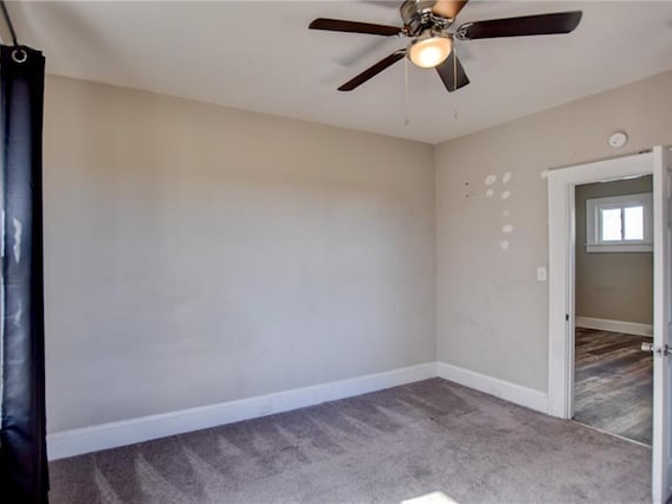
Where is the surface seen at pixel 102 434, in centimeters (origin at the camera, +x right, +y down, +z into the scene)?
(-164, 128, 269)

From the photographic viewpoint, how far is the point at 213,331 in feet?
10.2

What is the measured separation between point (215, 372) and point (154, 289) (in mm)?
827

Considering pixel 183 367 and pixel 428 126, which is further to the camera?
pixel 428 126

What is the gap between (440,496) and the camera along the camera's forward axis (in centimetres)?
226

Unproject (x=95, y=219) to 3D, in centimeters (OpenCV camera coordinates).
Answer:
(-171, -23, 271)

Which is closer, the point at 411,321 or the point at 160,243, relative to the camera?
the point at 160,243

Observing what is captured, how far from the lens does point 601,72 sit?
2.75 meters

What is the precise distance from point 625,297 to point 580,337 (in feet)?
3.56

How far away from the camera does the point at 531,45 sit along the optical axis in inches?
93.2

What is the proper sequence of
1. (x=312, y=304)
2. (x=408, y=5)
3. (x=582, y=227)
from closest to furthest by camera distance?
(x=408, y=5)
(x=312, y=304)
(x=582, y=227)

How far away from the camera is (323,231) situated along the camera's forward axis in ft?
12.1

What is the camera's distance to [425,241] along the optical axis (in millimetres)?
4367

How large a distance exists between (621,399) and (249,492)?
3480 mm

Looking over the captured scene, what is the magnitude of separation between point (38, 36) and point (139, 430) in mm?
2610

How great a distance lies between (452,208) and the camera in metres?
4.28

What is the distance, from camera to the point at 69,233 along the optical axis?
8.59ft

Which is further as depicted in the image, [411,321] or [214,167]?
[411,321]

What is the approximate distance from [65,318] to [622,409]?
4510 mm

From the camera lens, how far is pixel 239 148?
3.26 meters

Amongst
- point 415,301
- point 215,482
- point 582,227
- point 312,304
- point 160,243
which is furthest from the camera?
point 582,227

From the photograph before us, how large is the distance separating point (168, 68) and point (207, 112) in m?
0.59

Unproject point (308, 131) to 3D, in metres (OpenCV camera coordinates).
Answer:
(-0.26, -1.11, 3.61)
